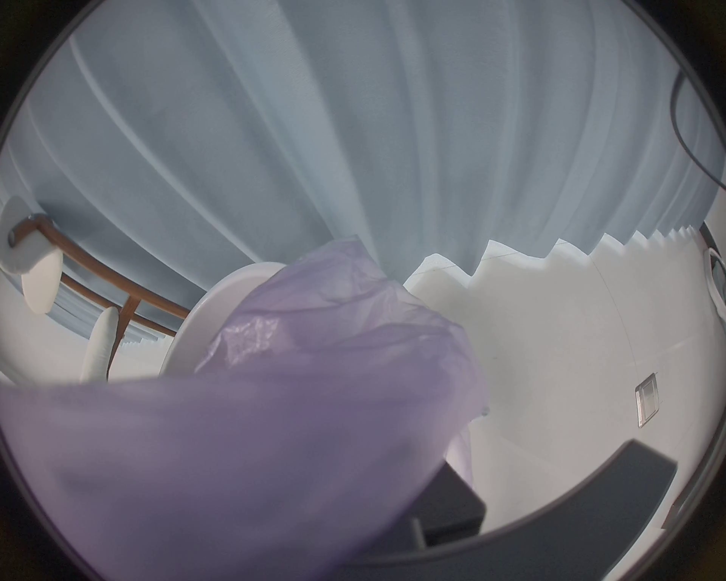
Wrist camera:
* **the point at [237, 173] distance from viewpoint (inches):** 8.5
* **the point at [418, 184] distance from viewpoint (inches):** 10.9
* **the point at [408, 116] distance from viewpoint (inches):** 7.4
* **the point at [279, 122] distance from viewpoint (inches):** 7.6
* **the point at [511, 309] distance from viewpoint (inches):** 15.2
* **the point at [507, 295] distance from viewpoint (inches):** 15.9
